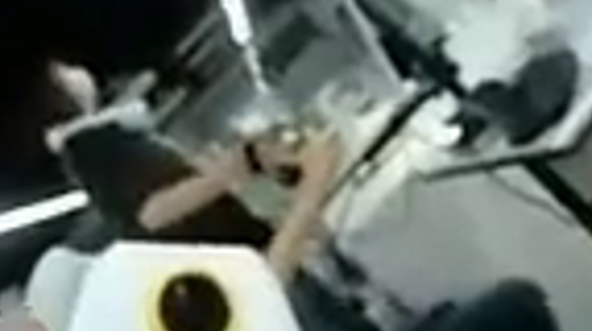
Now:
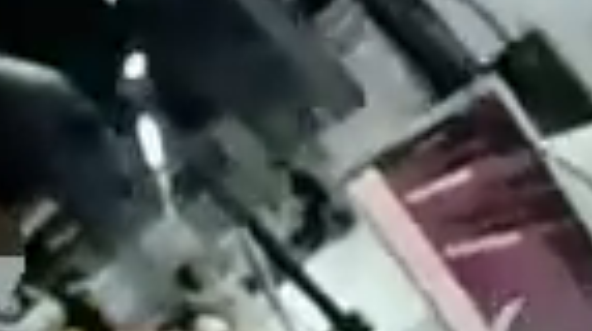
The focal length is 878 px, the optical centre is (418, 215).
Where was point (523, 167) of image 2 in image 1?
out of view
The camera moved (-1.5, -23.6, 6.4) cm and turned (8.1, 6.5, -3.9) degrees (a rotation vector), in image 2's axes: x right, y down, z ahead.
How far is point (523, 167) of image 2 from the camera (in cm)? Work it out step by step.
Match in image 1: out of view, so can't triangulate
Depth ≈ 56.8 cm
